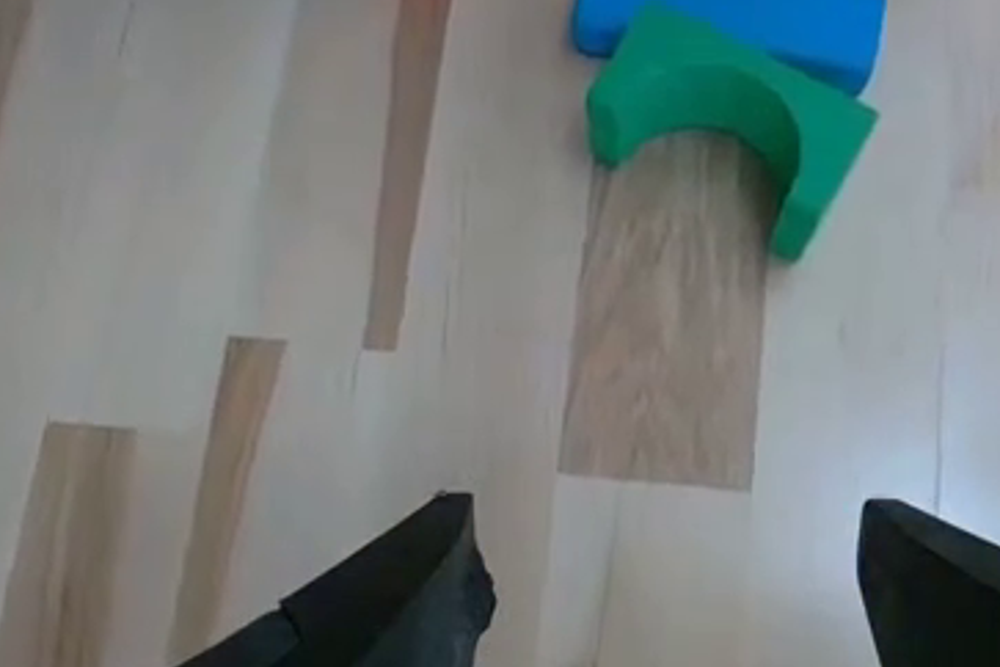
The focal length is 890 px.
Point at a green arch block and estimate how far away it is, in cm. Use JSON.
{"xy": [684, 81], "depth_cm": 20.8}
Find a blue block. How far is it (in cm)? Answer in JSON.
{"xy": [808, 17], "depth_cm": 22.0}
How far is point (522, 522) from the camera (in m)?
0.212
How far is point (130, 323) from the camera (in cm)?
22.8
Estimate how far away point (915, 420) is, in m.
0.212
